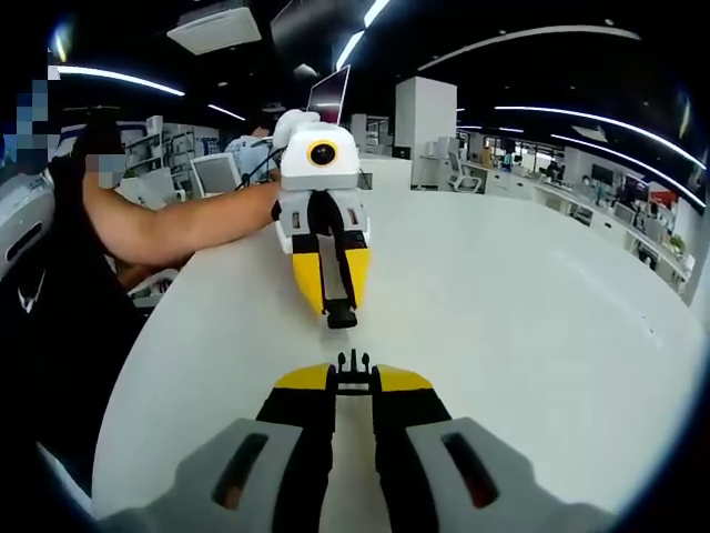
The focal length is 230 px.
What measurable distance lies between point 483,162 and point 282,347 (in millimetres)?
3824

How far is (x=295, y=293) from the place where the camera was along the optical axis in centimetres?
22.1

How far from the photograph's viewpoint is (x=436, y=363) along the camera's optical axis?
0.146 meters

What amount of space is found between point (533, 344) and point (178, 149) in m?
6.352

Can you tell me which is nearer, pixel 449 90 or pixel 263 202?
pixel 263 202

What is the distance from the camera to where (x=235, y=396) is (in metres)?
0.118

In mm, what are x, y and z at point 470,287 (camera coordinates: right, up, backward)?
(126, -24, -227)

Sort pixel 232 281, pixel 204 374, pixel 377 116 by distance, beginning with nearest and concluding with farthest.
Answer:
1. pixel 204 374
2. pixel 232 281
3. pixel 377 116

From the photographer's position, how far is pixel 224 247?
32.1 centimetres

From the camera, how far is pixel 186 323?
6.77 inches

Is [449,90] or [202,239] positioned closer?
[202,239]

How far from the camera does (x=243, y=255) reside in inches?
11.49

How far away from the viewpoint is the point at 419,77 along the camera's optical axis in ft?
11.324

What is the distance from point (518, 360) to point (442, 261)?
162 millimetres

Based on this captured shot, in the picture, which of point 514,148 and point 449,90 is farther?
point 514,148

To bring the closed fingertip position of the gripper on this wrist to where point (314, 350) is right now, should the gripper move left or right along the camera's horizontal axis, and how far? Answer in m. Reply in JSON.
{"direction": "left", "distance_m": 0.040}

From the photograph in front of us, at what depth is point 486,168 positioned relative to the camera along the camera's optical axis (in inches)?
105.80

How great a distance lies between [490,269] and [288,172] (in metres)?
0.259

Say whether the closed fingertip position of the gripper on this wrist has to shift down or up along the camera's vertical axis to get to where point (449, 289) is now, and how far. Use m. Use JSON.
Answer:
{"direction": "up", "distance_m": 0.030}

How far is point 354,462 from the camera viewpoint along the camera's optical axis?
88mm

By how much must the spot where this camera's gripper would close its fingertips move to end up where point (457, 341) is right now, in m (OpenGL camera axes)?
(0.070, -0.004, -0.035)

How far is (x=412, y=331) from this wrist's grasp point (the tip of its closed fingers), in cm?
5.9

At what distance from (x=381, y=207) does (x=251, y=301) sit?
0.368 m

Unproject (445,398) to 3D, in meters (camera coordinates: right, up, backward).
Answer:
(0.057, -0.083, -0.121)

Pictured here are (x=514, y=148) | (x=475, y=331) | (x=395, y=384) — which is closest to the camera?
(x=395, y=384)

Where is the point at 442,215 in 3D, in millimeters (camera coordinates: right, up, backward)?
(183, 101, -452)

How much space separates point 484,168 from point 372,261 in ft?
10.430
